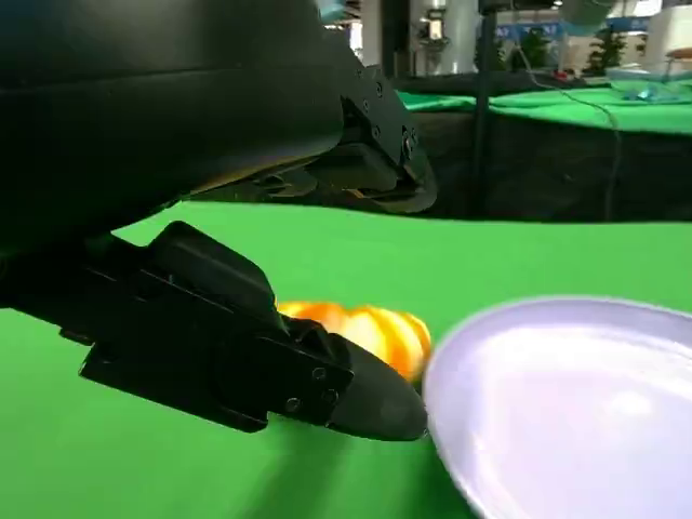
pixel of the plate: (573, 406)
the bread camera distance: 9 inches
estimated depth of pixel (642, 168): 28 inches
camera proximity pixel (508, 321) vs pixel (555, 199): pixel (508, 321)
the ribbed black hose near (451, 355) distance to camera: can't see any ribbed black hose
